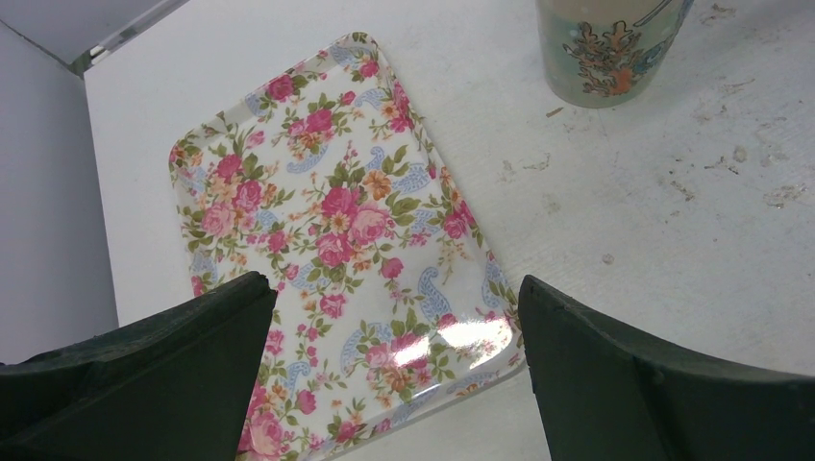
fingertip plane to the floral tray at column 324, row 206 (centimetres)	14.0
the floral tray left or right of hand	left
the cup left/right of gripper	right
